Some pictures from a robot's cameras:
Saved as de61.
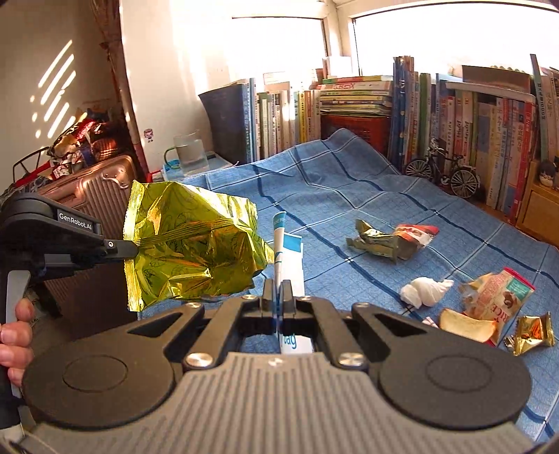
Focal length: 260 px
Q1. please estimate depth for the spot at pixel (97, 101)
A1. 1.08 m

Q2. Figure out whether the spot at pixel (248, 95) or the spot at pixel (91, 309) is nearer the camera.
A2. the spot at pixel (248, 95)

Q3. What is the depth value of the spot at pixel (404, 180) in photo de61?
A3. 0.51 m

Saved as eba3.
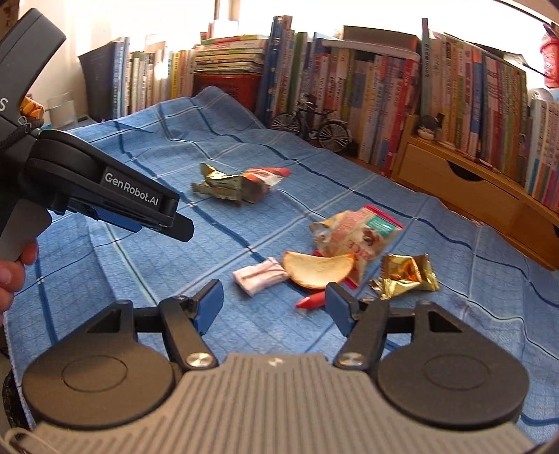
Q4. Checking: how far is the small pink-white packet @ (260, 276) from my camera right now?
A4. 0.22 m

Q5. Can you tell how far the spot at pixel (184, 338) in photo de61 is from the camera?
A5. 0.07 m

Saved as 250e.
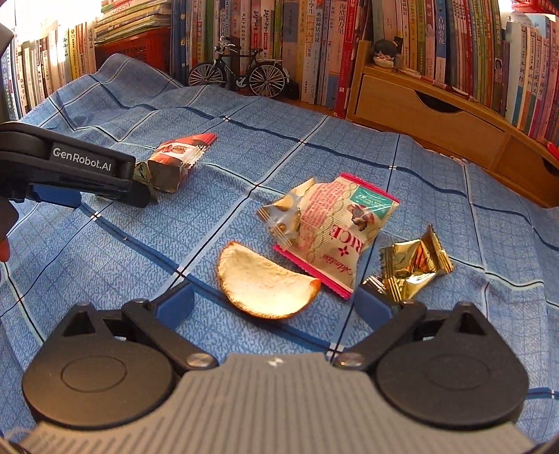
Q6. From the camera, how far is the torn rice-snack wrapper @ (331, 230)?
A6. 0.16 m

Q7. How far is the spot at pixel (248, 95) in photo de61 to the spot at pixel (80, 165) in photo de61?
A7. 0.80 m

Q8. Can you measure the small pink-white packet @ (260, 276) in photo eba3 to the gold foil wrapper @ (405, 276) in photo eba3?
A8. 0.13 m

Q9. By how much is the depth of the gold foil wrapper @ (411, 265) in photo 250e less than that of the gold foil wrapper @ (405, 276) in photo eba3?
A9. 0.07 m

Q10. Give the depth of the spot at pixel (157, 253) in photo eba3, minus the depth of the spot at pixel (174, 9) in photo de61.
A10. -0.30 m

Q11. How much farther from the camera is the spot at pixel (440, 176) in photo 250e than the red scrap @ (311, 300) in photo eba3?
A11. 0.06 m

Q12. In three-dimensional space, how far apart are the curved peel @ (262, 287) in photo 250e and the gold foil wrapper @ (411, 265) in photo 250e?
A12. 0.09 m

